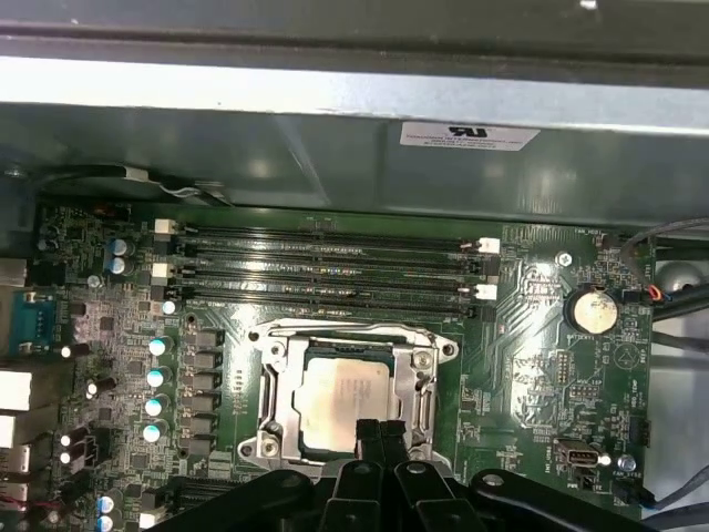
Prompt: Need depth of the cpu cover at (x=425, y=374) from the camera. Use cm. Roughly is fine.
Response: Close to 21 centimeters.

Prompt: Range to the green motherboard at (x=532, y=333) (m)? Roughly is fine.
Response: Approximately 0.21 meters.

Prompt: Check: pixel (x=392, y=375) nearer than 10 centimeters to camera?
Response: no

